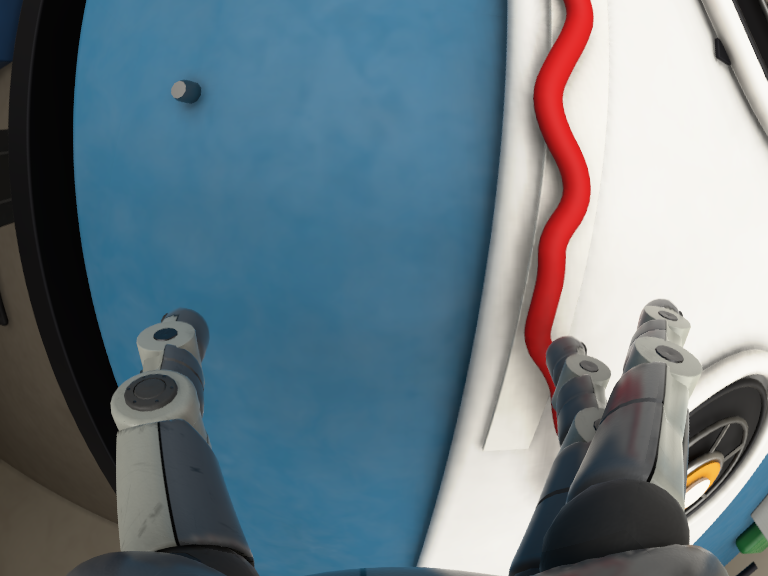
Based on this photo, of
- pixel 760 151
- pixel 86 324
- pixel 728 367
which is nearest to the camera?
pixel 760 151

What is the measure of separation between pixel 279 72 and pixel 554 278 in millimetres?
206

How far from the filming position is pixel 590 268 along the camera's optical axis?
205 millimetres

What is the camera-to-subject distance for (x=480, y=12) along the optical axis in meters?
0.176

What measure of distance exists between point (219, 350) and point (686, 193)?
37.6 cm

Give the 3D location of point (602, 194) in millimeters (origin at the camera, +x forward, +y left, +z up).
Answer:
(188, -135, 58)

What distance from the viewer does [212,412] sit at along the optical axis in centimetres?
29.1

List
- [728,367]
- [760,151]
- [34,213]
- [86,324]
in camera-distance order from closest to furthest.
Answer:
1. [760,151]
2. [728,367]
3. [34,213]
4. [86,324]

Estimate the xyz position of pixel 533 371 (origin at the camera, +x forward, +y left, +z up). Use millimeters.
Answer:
(225, -102, -57)

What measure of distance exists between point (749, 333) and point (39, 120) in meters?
0.770

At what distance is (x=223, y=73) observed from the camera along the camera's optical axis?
191 millimetres

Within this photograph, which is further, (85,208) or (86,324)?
(86,324)

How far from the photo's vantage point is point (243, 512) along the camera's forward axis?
0.352 meters

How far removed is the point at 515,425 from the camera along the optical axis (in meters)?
0.243

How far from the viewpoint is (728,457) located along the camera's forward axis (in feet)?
0.860

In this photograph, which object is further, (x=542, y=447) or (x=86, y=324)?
(x=86, y=324)

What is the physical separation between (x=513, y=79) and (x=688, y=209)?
159mm

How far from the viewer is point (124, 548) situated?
0.149ft

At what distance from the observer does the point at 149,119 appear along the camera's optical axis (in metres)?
0.200

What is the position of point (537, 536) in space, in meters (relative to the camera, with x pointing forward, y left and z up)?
(0.063, -0.035, -0.057)

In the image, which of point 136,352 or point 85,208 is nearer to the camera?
point 85,208

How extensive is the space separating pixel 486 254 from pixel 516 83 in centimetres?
11.3

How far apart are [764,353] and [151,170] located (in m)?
0.589
